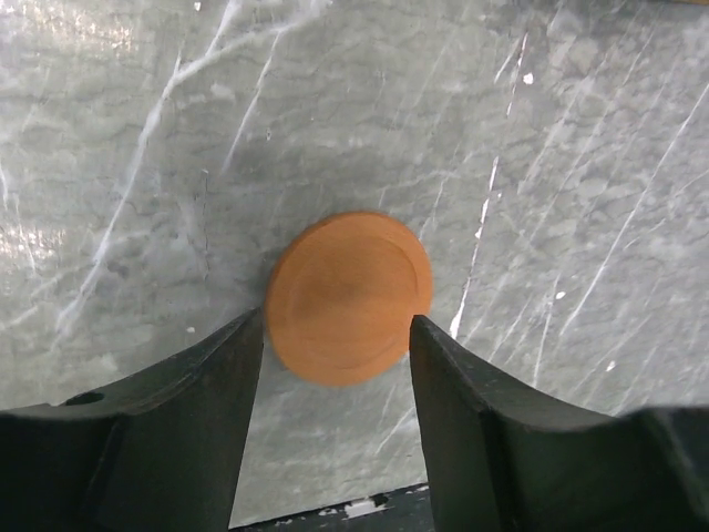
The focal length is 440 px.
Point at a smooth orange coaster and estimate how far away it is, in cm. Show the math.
Location: (350, 283)
Edges: (302, 377), (390, 218)
Span in the image = sqrt((390 - 302)**2 + (377 - 218)**2) = 182 px
Real span ~ 8.8 cm
Depth = focal length * real span / span in the image = 440 * 8.8 / 182 = 21.3 cm
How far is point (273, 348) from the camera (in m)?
0.207
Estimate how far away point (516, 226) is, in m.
0.254
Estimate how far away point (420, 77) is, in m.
0.199
